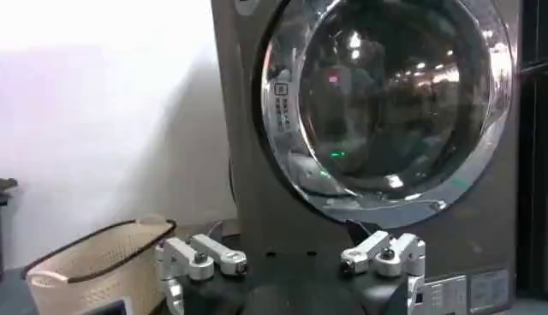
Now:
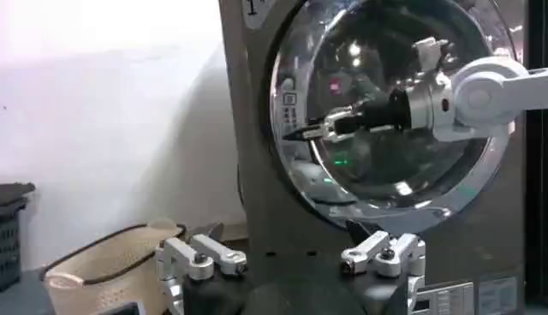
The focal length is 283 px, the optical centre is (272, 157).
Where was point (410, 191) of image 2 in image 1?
[404, 184]
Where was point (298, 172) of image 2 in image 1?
[294, 165]
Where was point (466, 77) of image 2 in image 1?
moved
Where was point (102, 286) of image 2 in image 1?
[87, 284]
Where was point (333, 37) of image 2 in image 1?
[327, 26]
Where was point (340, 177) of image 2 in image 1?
[334, 170]
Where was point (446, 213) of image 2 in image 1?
[442, 206]
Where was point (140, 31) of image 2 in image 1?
[128, 22]
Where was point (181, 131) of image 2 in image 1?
[170, 125]
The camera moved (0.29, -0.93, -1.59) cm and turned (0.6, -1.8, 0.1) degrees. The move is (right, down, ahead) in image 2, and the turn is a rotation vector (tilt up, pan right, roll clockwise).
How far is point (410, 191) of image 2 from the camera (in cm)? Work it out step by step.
In image 1: (404, 184)
Lens distortion: small
With the camera's turn undone = (404, 184) rotated by (-0.6, 1.8, -0.1) degrees = (415, 187)
Parallax in x = 415 - 410 = 5 px, too small to triangulate
Depth by eye ≈ 59.3 cm
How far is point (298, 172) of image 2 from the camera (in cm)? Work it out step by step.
In image 1: (294, 165)
Lens distortion: small
With the camera's turn undone = (294, 165) rotated by (-0.6, 1.8, -0.1) degrees = (303, 168)
Parallax in x = 303 - 298 = 5 px, too small to triangulate
Depth by eye ≈ 53.8 cm
